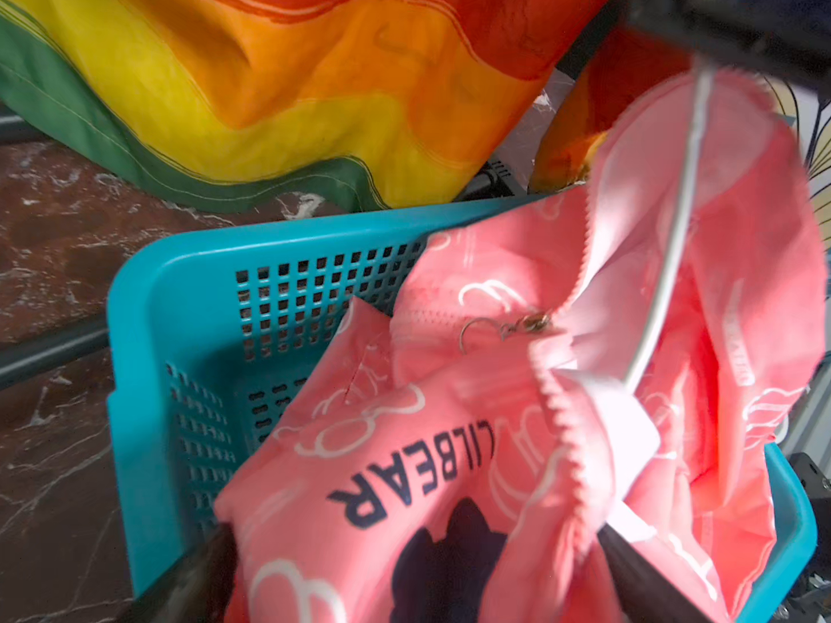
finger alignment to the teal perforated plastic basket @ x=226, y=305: left 4 inches / up 0 inches
